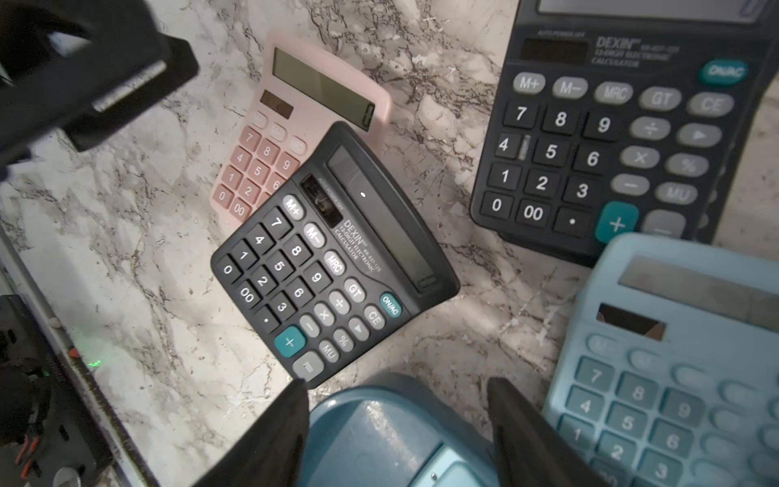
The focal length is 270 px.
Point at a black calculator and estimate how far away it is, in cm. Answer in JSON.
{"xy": [331, 266], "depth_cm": 18.0}
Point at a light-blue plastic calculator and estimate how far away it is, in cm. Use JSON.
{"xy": [663, 398], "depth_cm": 14.8}
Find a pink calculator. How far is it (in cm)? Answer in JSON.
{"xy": [312, 92], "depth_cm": 20.4}
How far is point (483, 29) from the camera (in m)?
0.22
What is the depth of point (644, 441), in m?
0.15
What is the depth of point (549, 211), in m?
0.16
